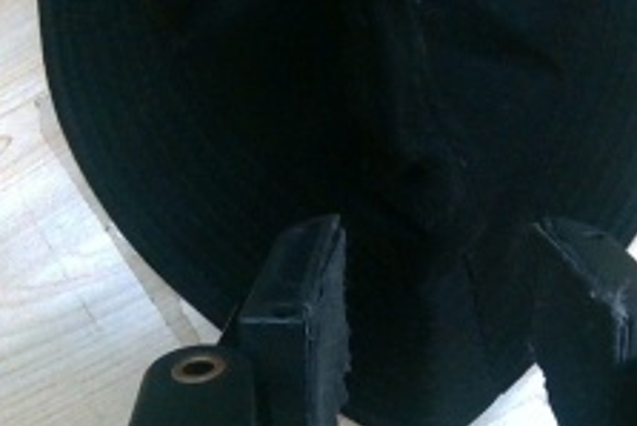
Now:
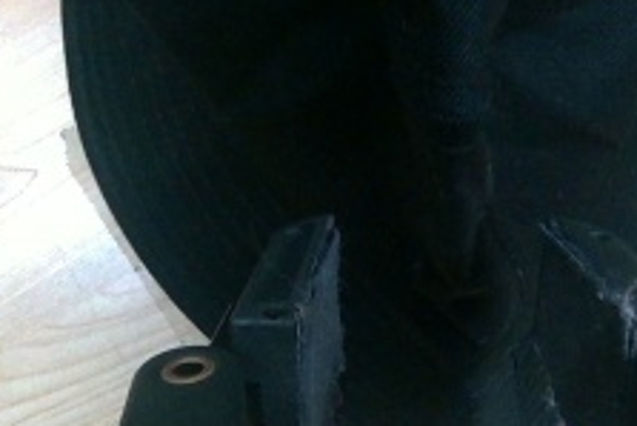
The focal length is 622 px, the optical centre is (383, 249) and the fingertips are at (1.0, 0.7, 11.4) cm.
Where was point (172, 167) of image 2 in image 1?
[142, 126]
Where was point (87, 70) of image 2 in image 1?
[60, 40]
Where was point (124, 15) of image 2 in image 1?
out of view
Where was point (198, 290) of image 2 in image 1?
[170, 248]
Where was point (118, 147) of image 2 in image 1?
[90, 110]
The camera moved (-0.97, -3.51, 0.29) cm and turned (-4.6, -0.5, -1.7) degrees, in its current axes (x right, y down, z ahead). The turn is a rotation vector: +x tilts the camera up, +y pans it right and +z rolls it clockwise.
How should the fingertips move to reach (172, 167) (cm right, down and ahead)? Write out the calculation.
In image 1: (142, 126)
Lens distortion: small
With the camera's turn undone = (142, 126) rotated by (4.6, 0.5, 1.7) degrees = (148, 66)
Parallax in y = 66 - 167 = -101 px
Pixels from centre = 66 - 249 = -183 px
Depth = (focal length * move down - pixels from centre * move ahead) / parallax = (622 * (-3.51) - (-183) * 0.29) / (-101) = (-2183.22 - (-53.07)) / (-101) = -2130.15 / (-101) = 21.1 cm
Right of the camera = (x - centre x) * depth / focal length = (172 - 383) * 21.1 / 622 = -7.2 cm
Down from the camera = (y - centre y) * depth / focal length = (167 - 249) * 21.1 / 622 = -2.8 cm
Offset = (right, down, depth) - fingertips = (-7.2, -2.8, 21.1) - (1.0, 0.7, 11.4) = (-8.2, -3.5, 9.7) cm
Between the fingers? no
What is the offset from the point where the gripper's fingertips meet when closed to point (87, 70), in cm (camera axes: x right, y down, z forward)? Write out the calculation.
In image 1: (60, 40)
Lens distortion: small
With the camera's turn undone = (60, 40) rotated by (4.6, 0.5, 1.7) degrees = (64, -26)
Parallax in y = -26 - 70 = -96 px
Pixels from centre = -26 - 249 = -275 px
Depth = (focal length * move down - pixels from centre * move ahead) / parallax = (622 * (-3.51) - (-275) * 0.29) / (-96) = (-2183.22 - (-79.75)) / (-96) = -2103.47 / (-96) = 21.9 cm
Right of the camera = (x - centre x) * depth / focal length = (87 - 383) * 21.9 / 622 = -10.4 cm
Down from the camera = (y - centre y) * depth / focal length = (70 - 249) * 21.9 / 622 = -6.3 cm
Offset = (right, down, depth) - fingertips = (-10.4, -6.3, 21.9) - (1.0, 0.7, 11.4) = (-11.4, -7.0, 10.5) cm
Between the fingers? no
